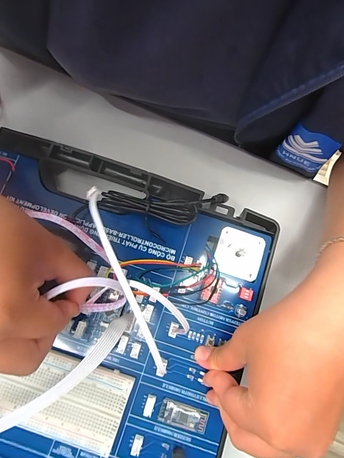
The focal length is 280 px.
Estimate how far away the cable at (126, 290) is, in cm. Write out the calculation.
Edges: (89, 189), (159, 375)
Physical size ≈ 12.9 cm
Size in pixels = √((159 − 89)² + (375 − 189)²) = 199 px
Distance = focal length × physical size / size in pixels = 280 × 12.9 / 199 = 18.2 cm
